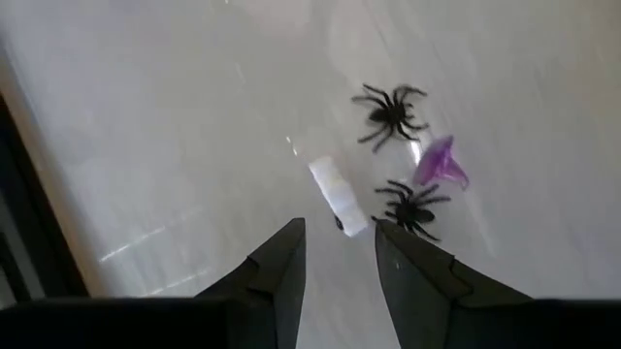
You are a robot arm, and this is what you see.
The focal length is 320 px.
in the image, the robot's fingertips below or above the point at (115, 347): Above.
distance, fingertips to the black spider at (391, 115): 0.060 meters.
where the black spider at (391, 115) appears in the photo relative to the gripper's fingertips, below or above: Above.
